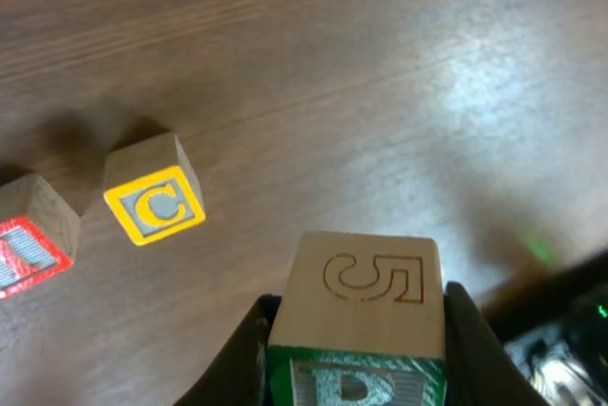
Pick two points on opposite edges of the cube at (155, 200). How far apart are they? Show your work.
Actual size ≈ 3.9 cm
Endpoints: (133, 145), (169, 234)
Size in the image = √((169 - 133)² + (234 - 145)²) = 96 px
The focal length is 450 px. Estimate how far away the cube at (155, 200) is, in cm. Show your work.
Depth = focal length · actual size / size in the image = 450 · 3.9 / 96 = 18.3 cm
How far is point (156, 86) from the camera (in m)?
0.180
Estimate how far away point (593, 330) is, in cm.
37.9
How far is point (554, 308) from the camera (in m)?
0.388
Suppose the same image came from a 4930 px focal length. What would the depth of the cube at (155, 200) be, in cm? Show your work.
Depth = focal length · actual size / size in the image = 4930 · 3.9 / 96 = 200.3 cm
